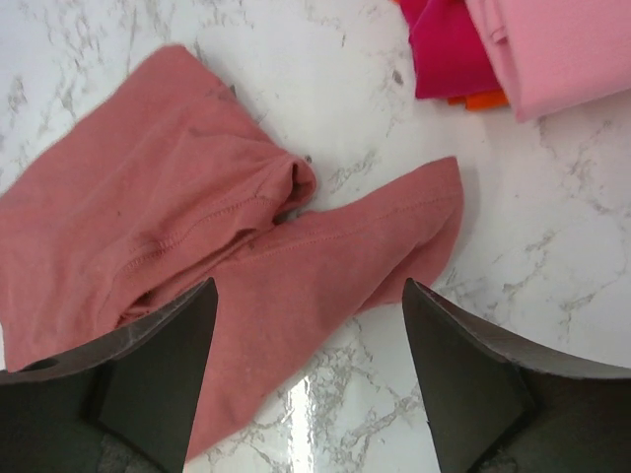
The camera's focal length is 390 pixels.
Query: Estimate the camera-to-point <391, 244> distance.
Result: 7.9 inches
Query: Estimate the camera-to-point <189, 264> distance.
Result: 9.0 inches
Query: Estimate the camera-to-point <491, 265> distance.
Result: 8.1 inches
